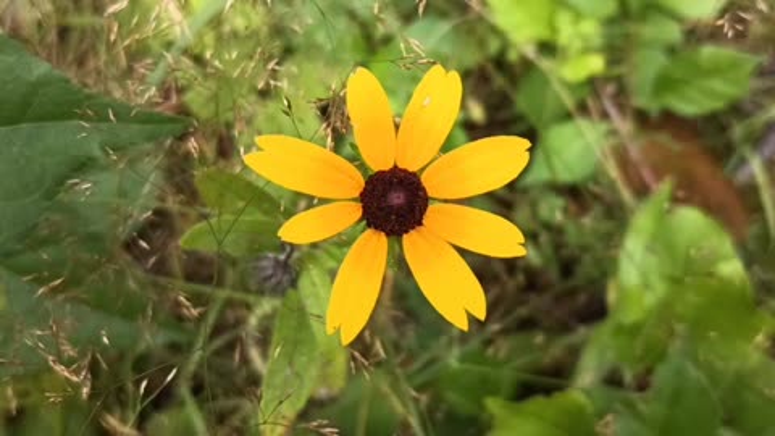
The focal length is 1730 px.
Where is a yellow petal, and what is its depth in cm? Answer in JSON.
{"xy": [304, 168], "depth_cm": 37.2}
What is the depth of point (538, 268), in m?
0.511
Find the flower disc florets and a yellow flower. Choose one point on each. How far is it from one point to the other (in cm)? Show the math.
Flower disc florets: pixel (394, 201), depth ≈ 37.0 cm
Yellow flower: pixel (399, 197), depth ≈ 37.1 cm
Difference in the image plane ≈ 0.1 cm
Depth difference = 37.1 - 37.0 = 0.1 cm
Total distance = √(difference in the image plane² + depth difference²) = √(0.1² + 0.1²) = 0.1 cm
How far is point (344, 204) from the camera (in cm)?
37.5
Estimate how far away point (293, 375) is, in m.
0.406
